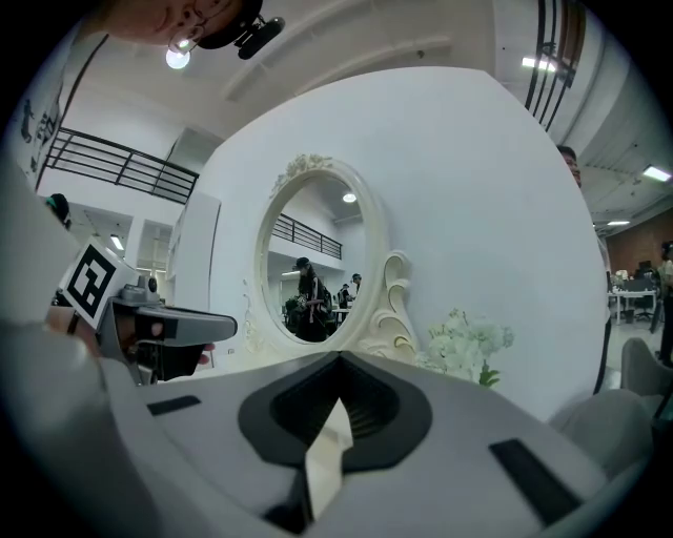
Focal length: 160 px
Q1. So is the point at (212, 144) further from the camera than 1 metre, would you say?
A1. yes

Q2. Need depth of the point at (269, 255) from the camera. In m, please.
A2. approx. 0.619 metres

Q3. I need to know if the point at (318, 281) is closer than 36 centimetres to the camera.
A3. no

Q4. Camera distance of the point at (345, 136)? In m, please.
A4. approx. 0.487 metres

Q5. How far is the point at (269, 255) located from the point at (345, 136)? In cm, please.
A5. approx. 55.4 centimetres

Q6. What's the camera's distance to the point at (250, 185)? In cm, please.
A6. approx. 80.8 centimetres

